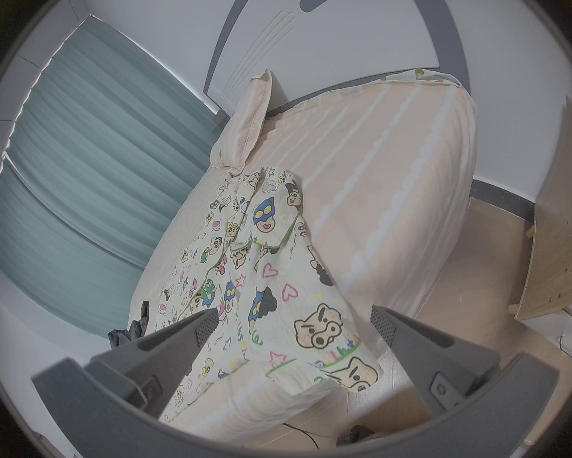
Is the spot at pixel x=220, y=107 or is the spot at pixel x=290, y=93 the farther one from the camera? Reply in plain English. Between the spot at pixel x=290, y=93 and the spot at pixel x=220, y=107, the one that lies farther from the camera is the spot at pixel x=220, y=107.
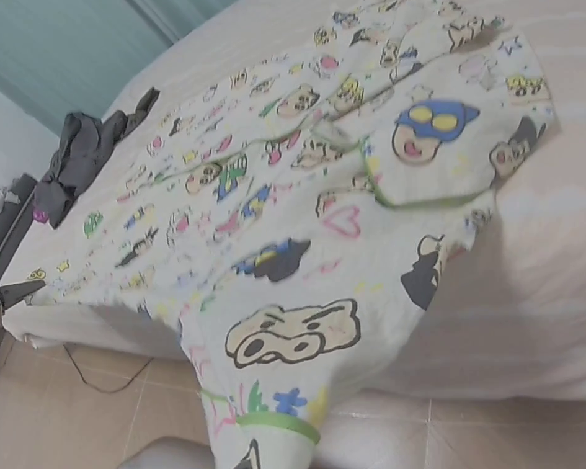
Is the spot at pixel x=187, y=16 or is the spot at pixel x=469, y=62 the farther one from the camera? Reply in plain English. Between the spot at pixel x=469, y=62 and the spot at pixel x=187, y=16, the one that lies farther from the camera is the spot at pixel x=187, y=16.
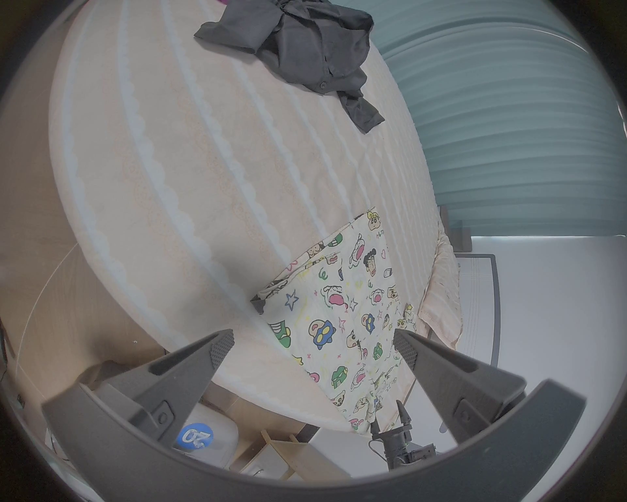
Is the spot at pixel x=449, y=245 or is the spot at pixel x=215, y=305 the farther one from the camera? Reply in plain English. Between the spot at pixel x=215, y=305 and the spot at pixel x=449, y=245, the one that lies farther from the camera is the spot at pixel x=449, y=245.
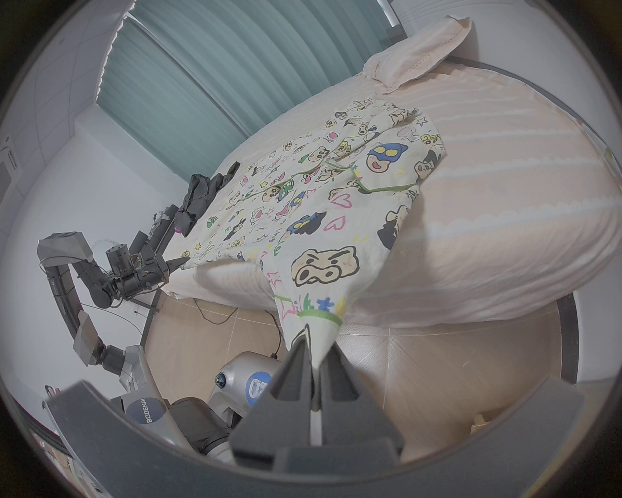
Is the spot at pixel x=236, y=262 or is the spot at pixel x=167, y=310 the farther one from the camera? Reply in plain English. Between the spot at pixel x=167, y=310 and the spot at pixel x=236, y=262, the one that lies farther from the camera is the spot at pixel x=167, y=310.
